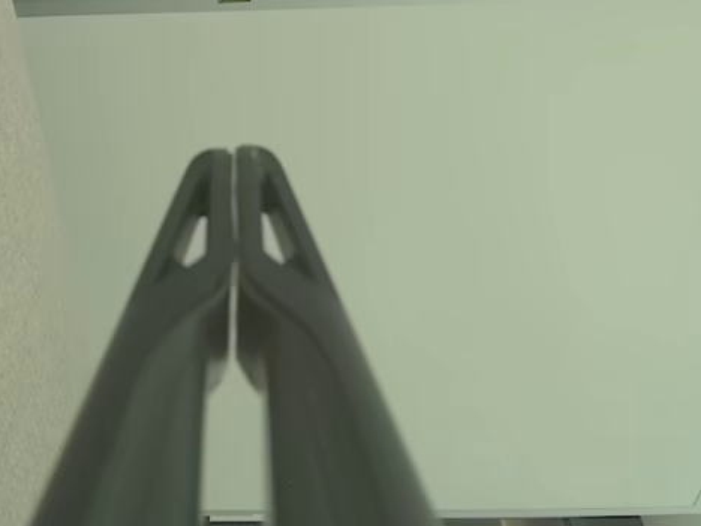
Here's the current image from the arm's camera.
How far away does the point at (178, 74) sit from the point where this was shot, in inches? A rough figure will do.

30 in

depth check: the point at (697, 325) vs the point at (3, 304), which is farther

the point at (697, 325)

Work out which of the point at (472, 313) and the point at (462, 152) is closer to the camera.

the point at (462, 152)

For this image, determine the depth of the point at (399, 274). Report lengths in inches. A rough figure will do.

38 in

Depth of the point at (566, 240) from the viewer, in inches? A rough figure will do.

37 in

